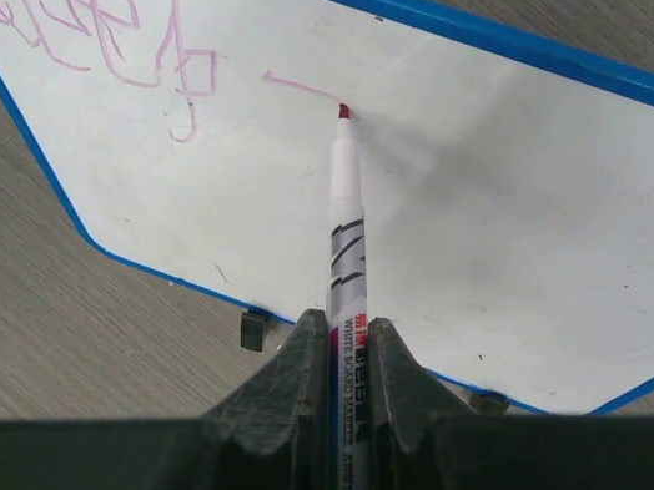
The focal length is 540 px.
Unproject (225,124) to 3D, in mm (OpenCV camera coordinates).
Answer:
(-35, -42, 191)

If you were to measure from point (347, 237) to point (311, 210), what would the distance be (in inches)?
3.10

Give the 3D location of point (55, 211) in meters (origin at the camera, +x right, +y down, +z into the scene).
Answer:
(-0.172, -0.021, 0.354)

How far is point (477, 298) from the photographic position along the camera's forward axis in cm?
22.5

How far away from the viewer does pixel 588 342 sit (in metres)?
0.22

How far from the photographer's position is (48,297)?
0.36 metres

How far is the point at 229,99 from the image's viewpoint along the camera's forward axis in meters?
0.18

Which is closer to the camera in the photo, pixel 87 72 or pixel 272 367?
pixel 272 367

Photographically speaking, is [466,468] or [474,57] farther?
[474,57]

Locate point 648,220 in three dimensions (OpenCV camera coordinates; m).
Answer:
(0.096, -0.007, 0.154)

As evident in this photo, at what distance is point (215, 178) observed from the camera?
22.3 centimetres

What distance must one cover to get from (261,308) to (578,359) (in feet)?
0.57

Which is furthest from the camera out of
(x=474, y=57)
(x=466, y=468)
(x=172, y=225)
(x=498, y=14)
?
(x=498, y=14)

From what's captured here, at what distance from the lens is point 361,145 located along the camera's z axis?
17.4cm

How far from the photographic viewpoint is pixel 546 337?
0.23 meters

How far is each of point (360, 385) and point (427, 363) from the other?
7.81 inches

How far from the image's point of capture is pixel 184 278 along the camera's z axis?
1.070ft

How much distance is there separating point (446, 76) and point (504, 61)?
1.6cm

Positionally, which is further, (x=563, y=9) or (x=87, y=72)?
(x=563, y=9)

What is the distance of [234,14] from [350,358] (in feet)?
0.32

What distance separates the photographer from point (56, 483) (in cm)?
3.3

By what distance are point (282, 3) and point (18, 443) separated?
0.428 ft

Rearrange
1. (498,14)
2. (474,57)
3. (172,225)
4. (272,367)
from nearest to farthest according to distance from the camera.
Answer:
(272,367) → (474,57) → (172,225) → (498,14)
